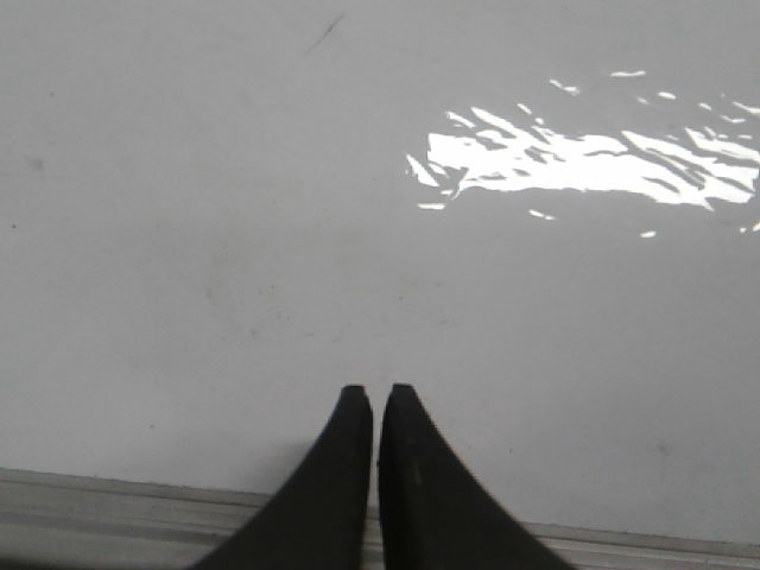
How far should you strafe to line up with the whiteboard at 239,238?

Left 3.7 centimetres

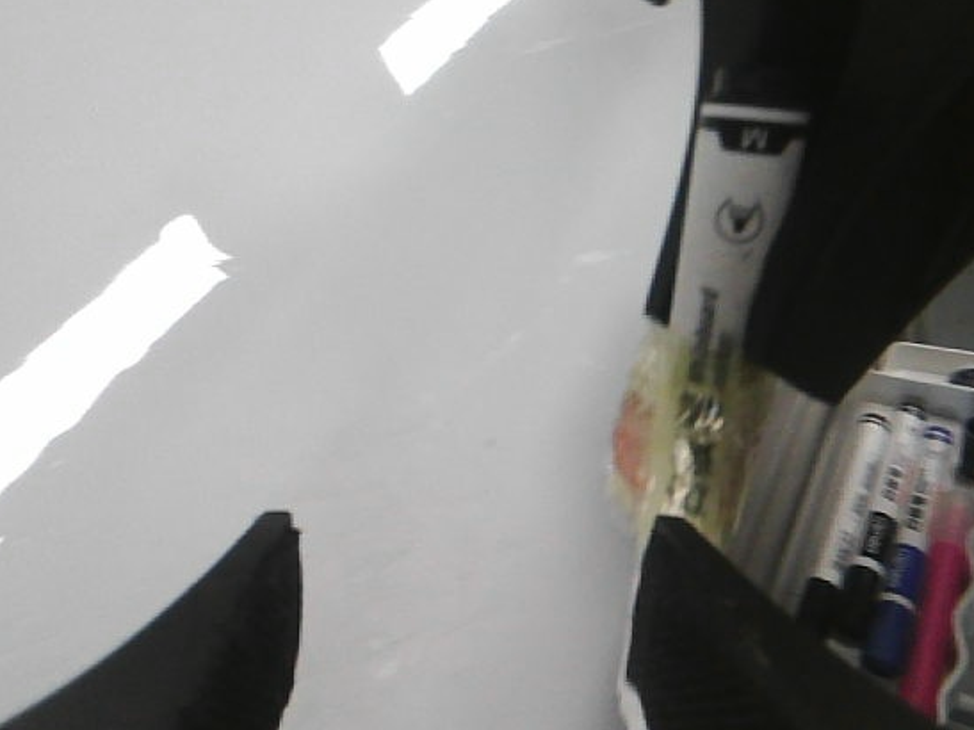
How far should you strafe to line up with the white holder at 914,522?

Right 21.9 centimetres

